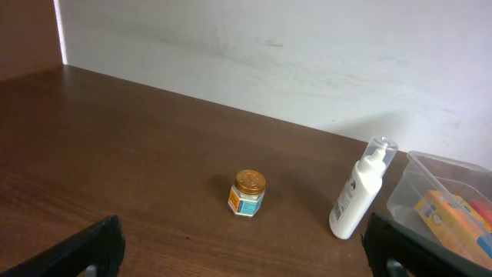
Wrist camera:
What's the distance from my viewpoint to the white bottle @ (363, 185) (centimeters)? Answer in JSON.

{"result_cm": 28.1}

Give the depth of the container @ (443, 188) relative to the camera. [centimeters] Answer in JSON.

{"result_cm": 30.9}

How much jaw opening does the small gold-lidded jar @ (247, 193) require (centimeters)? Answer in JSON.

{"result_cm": 4.0}

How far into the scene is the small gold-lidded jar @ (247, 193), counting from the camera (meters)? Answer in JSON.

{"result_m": 0.302}

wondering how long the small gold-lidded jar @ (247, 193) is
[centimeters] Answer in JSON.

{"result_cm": 5.7}

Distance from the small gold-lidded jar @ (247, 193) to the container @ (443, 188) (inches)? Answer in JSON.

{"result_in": 9.7}

